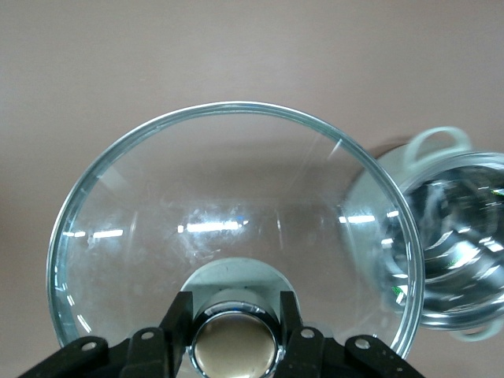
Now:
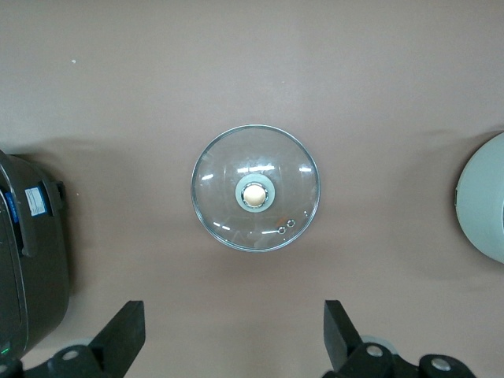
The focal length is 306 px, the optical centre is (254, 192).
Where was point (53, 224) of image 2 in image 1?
out of view
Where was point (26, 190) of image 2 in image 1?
out of view
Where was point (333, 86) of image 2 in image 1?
[204, 87]
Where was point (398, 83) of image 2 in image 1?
[281, 85]
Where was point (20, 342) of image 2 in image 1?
out of view
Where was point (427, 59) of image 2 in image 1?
[315, 57]
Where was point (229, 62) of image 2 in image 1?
[77, 55]
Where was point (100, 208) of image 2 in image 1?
out of view
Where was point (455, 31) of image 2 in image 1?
[347, 24]
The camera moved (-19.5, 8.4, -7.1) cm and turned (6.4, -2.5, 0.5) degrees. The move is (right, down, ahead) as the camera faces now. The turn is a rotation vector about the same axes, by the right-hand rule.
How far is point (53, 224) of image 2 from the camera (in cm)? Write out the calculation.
In image 1: out of view, so can't triangulate
Estimated depth ~ 52.6 cm
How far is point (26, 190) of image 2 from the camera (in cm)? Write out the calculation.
In image 1: out of view, so can't triangulate
Estimated depth ~ 47.6 cm
